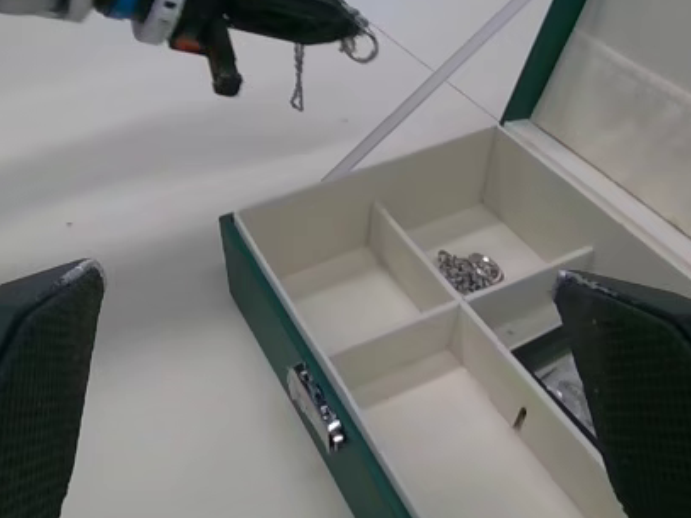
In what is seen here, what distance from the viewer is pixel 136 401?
0.313 m

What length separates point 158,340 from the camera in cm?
33.8

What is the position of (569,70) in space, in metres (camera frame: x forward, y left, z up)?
(0.356, -0.117, 0.099)

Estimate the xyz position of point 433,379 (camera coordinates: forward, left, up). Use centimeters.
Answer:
(32.2, -4.1, -5.7)

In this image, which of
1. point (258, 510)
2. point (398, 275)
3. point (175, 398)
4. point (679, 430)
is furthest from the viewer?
point (398, 275)

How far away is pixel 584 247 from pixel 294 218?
0.478 ft

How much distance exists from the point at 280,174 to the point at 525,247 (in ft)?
0.516

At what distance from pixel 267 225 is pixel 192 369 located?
3.18 inches

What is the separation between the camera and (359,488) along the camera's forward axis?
258 mm

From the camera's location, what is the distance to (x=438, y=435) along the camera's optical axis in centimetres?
30.2

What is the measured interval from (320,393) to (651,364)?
0.598 feet

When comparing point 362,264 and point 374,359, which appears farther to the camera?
point 362,264

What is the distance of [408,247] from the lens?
0.343m

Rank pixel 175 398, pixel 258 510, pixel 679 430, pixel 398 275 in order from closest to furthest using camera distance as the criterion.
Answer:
1. pixel 679 430
2. pixel 258 510
3. pixel 175 398
4. pixel 398 275

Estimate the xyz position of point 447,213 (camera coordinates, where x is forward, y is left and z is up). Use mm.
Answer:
(401, -60, 27)

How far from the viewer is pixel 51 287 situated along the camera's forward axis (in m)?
0.082

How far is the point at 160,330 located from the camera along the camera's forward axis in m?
0.343

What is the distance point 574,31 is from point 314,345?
21.7 centimetres

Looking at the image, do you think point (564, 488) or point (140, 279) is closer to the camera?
point (564, 488)

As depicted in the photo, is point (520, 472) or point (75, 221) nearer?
point (520, 472)

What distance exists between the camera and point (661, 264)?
1.017 ft

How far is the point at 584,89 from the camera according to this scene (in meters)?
0.351
